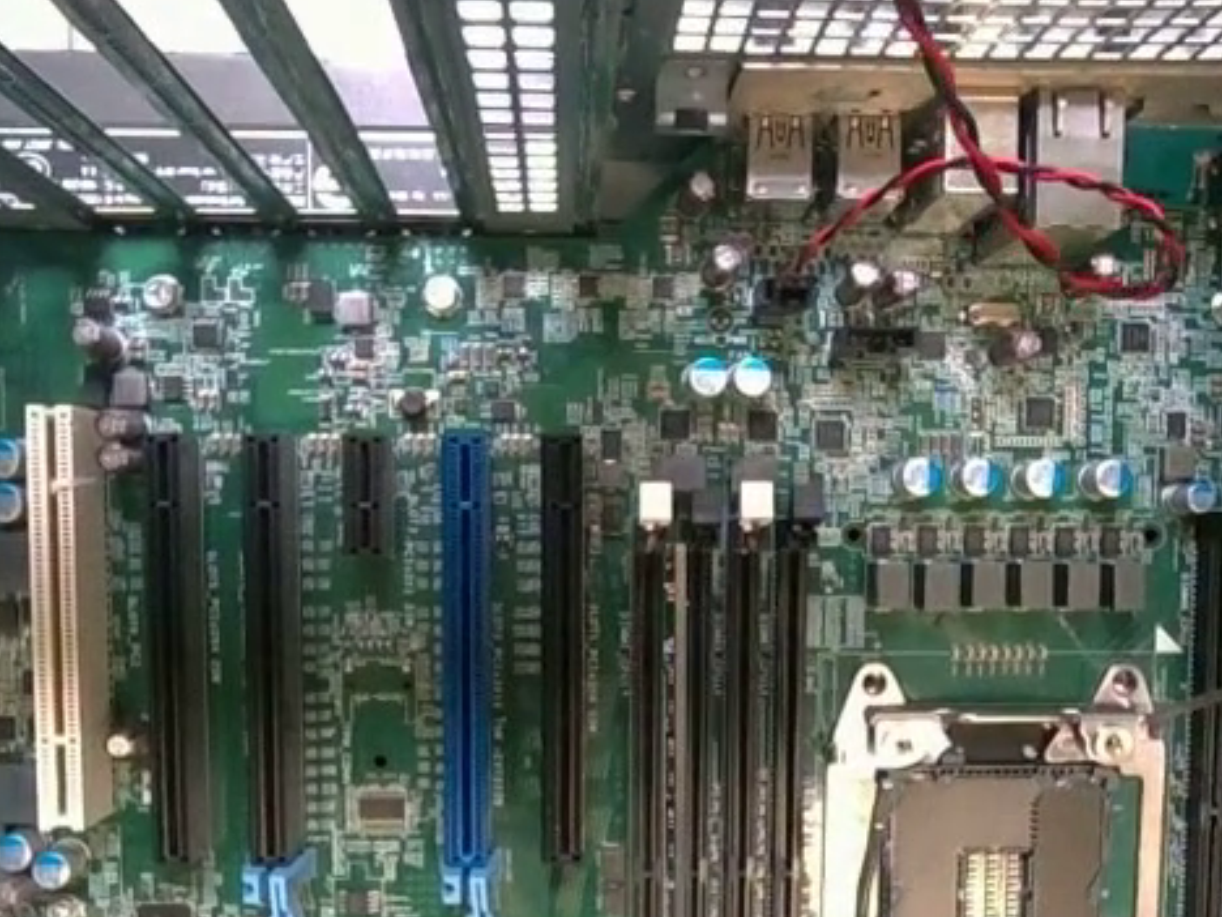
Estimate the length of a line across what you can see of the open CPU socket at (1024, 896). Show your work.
Actual size ≈ 8.0 cm
Edge pixels: (810, 890), (1159, 900)
Apparent size = √((1159 - 810)² + (900 - 890)²) = 349 px
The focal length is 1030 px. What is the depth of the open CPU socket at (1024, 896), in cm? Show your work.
Depth = focal length × actual size / apparent size = 1030 × 8.0 / 349 = 23.6 cm
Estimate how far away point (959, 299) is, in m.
0.22
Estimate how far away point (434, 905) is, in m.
0.23
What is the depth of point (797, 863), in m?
0.23
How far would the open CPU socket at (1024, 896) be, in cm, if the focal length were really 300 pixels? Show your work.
Depth = focal length × actual size / apparent size = 300 × 8.0 / 349 = 6.9 cm
